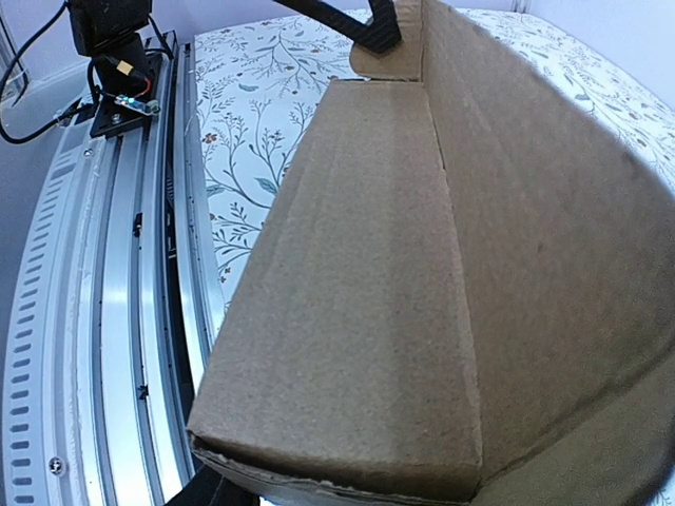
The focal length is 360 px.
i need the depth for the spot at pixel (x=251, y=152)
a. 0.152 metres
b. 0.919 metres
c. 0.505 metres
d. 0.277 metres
d
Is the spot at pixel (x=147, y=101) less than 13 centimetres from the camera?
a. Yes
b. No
b
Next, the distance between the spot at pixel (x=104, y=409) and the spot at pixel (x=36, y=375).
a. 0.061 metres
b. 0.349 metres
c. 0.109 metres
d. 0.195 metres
a
